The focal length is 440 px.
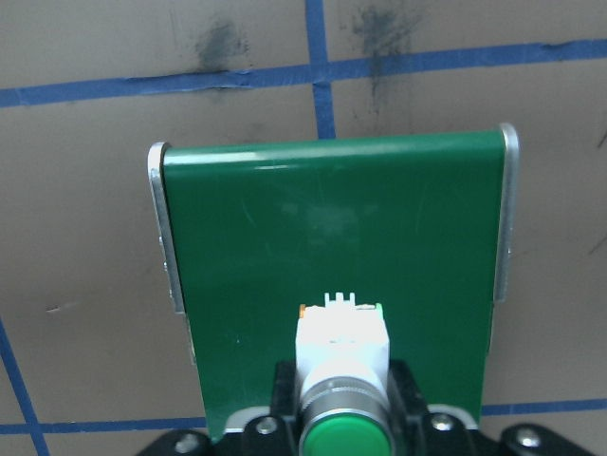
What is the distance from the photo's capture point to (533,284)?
285 mm

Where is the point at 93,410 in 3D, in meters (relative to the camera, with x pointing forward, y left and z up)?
(0.328, 0.162, -0.139)

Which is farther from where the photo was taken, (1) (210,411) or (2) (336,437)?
(1) (210,411)

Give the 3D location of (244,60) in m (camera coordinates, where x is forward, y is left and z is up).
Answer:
(0.245, 0.036, 0.092)

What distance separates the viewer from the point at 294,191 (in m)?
0.197

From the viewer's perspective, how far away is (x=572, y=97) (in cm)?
24.6

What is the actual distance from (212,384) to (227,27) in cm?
19.2

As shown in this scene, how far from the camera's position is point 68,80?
0.250 m

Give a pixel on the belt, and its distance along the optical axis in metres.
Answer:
[333,275], 0.210 metres

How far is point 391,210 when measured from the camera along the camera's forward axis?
0.199 m

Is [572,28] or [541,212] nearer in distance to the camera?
[572,28]

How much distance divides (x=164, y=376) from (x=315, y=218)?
19.3cm

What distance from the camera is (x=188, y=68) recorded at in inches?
9.71

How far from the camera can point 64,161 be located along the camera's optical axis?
0.873ft

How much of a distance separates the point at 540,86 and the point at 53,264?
0.319 metres

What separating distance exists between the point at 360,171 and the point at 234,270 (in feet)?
0.248

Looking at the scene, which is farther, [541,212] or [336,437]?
[541,212]

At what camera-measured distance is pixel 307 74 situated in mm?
246
